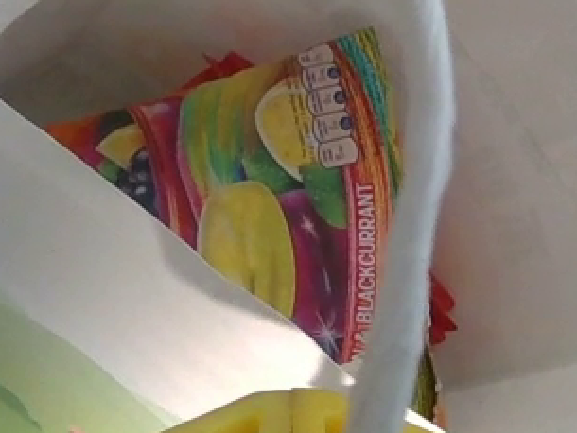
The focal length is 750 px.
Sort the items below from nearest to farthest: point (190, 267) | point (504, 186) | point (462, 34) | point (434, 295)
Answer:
point (190, 267) → point (462, 34) → point (504, 186) → point (434, 295)

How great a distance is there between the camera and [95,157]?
244 mm

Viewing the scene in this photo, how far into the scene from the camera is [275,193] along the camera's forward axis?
0.233 metres

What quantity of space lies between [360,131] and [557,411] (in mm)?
105

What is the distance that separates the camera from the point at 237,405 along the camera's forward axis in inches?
3.38

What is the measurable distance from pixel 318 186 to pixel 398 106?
1.49 inches

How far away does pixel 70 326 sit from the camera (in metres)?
0.146

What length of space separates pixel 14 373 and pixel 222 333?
6.8 centimetres

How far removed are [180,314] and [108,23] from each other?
188 mm

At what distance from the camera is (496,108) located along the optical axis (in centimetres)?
24.2

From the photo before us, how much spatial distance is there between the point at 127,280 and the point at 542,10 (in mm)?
143

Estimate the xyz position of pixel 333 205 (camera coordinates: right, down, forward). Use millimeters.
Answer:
(14, -4, 231)

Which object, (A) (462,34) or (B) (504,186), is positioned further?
(B) (504,186)

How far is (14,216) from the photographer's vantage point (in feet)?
0.443

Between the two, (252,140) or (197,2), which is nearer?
(252,140)

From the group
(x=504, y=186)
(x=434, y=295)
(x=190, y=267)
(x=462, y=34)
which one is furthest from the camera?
(x=434, y=295)

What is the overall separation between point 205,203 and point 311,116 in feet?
0.141

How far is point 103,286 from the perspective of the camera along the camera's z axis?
13.7 cm

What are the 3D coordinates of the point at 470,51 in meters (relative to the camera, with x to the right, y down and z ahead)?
(0.057, -0.052, 0.231)

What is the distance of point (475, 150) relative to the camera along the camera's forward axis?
255mm

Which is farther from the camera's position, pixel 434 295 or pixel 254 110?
pixel 434 295

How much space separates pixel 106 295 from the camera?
138 mm

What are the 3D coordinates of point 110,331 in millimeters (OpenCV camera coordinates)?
(-34, 22, 143)
